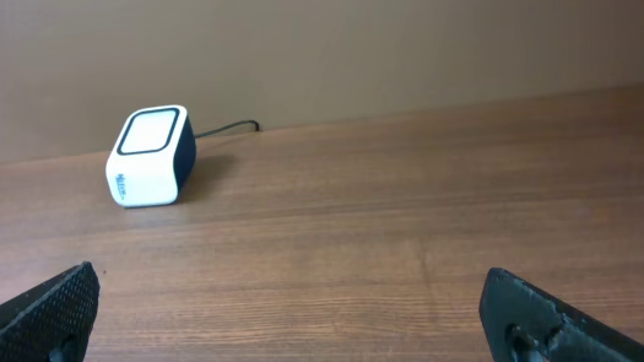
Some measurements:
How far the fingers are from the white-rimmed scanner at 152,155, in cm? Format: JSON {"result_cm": 42.0}
